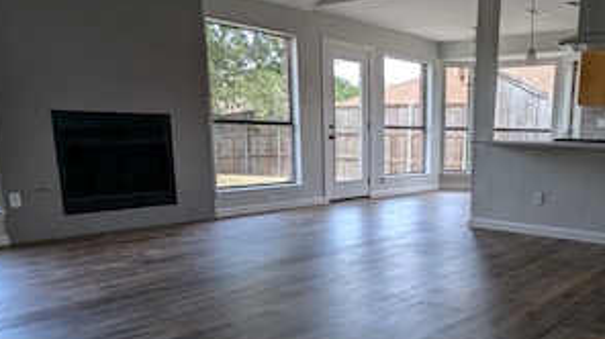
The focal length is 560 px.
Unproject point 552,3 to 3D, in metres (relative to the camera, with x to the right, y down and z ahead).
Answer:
(2.72, -1.81, 5.93)

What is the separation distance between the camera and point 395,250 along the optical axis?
4.41 metres

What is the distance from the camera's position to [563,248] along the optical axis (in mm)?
4321

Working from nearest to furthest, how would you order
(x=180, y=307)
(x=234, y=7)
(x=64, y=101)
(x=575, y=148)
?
(x=180, y=307) < (x=575, y=148) < (x=64, y=101) < (x=234, y=7)

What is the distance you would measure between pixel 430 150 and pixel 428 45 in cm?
159

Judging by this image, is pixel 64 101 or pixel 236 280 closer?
pixel 236 280

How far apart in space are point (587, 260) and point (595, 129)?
377cm

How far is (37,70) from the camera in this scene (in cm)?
526

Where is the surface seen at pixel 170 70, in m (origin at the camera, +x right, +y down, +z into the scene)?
(-1.19, -0.91, 6.04)

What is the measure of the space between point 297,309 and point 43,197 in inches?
123

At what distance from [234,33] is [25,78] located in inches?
86.1

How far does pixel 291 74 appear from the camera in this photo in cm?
708

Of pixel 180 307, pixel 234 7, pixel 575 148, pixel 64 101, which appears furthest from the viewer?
pixel 234 7

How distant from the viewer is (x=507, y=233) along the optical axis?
4.99 m

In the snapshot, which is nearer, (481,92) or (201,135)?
(481,92)

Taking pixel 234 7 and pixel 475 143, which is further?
pixel 234 7

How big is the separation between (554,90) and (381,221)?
3.69 meters

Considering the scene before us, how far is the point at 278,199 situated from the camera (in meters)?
7.00

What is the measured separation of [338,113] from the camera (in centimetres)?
756

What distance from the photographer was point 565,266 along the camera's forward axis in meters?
3.72

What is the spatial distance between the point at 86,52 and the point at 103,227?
1533 mm

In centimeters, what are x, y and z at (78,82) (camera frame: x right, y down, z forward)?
(-181, -69, 547)

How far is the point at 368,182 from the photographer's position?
315 inches
